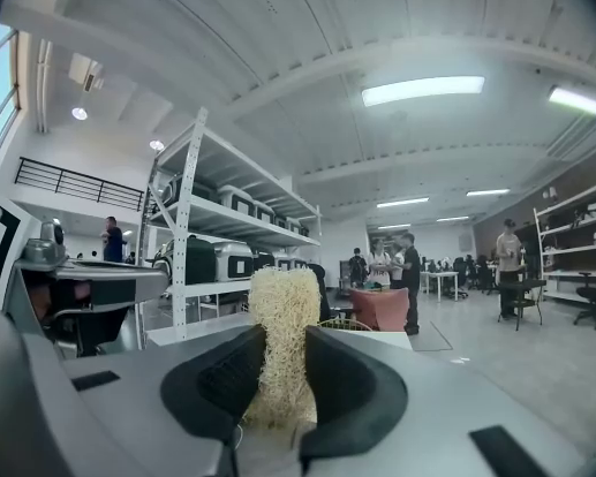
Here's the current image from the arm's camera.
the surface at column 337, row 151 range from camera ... 2.7 m
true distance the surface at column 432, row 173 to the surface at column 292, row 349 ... 4.4 m
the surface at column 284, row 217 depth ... 1.8 m
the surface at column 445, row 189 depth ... 3.6 m
